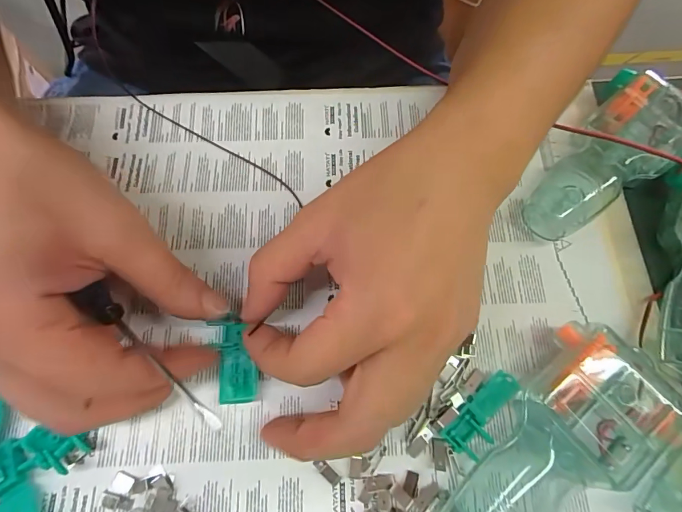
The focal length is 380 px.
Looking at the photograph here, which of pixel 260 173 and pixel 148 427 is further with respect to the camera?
pixel 260 173

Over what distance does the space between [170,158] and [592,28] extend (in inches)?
9.76

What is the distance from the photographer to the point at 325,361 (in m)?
0.143

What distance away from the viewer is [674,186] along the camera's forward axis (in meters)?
0.214

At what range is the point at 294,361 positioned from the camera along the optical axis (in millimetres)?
149

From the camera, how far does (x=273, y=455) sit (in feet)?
0.585

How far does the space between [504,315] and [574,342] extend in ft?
0.111

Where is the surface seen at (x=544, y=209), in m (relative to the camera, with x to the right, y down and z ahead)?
(0.110, -0.025, 0.205)

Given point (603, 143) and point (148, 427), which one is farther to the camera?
point (603, 143)

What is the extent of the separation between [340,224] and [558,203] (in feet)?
0.410

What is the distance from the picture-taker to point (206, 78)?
305mm

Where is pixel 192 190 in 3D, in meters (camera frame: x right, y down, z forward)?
(-0.086, -0.038, 0.222)

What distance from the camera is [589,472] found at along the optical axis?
154 millimetres

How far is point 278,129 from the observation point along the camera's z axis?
9.26 inches

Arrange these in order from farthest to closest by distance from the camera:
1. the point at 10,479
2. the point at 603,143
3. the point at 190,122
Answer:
the point at 190,122
the point at 603,143
the point at 10,479

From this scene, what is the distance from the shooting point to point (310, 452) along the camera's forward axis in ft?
0.488

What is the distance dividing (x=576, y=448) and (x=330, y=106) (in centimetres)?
21.9

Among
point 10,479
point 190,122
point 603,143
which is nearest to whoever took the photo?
point 10,479

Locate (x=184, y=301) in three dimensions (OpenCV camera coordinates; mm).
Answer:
(-70, 20, 169)

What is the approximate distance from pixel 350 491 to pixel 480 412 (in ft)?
0.231

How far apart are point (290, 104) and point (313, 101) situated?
0.015m

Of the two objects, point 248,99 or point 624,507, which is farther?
point 248,99

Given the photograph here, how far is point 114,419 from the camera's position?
0.164 metres
